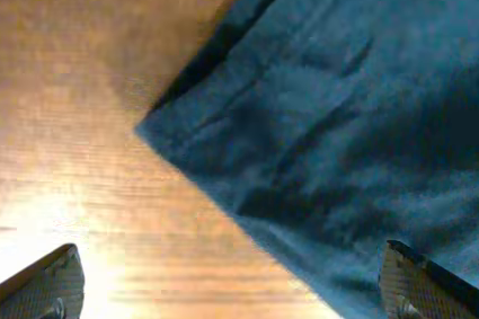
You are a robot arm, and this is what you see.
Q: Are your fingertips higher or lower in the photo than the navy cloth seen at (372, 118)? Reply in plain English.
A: The fingertips are lower in the photo.
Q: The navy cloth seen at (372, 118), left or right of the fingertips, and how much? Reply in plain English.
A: Taken left-right from the claw, the navy cloth seen at (372, 118) is located 5.1cm right.
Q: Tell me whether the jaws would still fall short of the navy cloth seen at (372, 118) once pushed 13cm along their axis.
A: no
